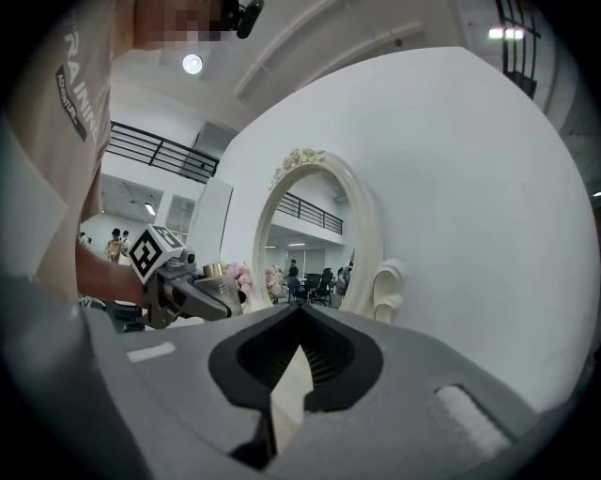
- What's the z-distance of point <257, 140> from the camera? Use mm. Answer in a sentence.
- Along the camera's viewing axis, point <257, 140> is 1147 mm out.
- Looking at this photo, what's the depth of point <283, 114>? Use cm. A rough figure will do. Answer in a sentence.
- In this image, the depth of point <283, 114> is roughly 88 cm.
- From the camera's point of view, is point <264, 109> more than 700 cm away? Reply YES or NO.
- NO
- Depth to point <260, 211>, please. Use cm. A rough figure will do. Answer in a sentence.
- Relative to the camera, point <260, 211> sits at a depth of 63 cm.
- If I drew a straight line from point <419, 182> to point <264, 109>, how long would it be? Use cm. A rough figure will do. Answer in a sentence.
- The segment joining point <419, 182> and point <264, 109> has a length of 546 cm.
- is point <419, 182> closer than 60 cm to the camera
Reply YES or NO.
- YES
